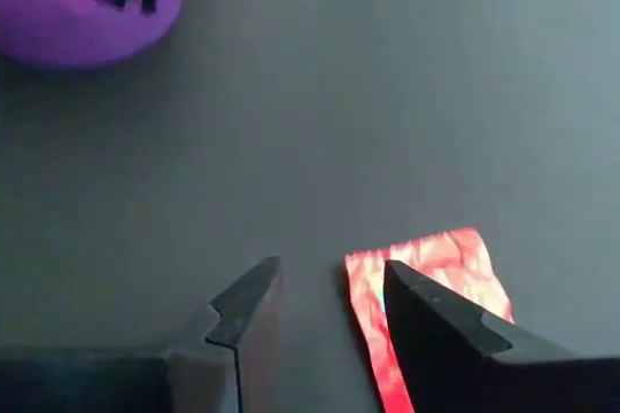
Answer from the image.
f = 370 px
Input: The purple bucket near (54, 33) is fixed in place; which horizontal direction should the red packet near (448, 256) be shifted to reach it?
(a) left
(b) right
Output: a
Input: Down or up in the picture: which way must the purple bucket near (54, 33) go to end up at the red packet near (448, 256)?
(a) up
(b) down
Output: b
